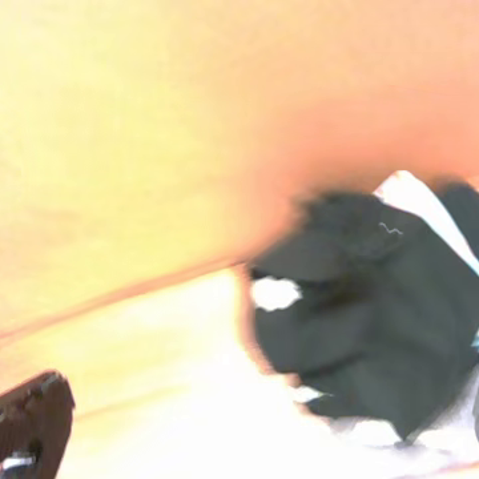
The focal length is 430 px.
1. If the gripper were to line up with the dark fabric near (373, 338), would it shift left or right?
Right
2. How far is the dark fabric near (373, 338) beyond where the jaws currently end, along the gripper axis in mm?
255 mm
